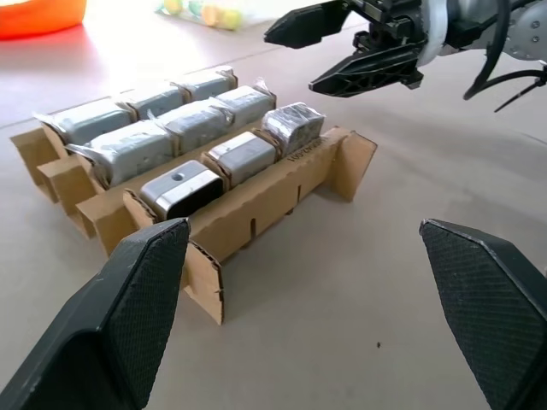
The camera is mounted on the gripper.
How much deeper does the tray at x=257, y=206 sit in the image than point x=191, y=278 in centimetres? 2.9 centimeters
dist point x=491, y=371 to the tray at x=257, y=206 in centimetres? 13.8 centimeters
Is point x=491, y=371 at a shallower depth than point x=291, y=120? yes
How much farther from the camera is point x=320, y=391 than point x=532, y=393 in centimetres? 8.2 centimeters
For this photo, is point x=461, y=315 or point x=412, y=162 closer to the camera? point x=461, y=315
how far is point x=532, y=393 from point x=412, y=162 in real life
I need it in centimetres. 25.2 centimeters
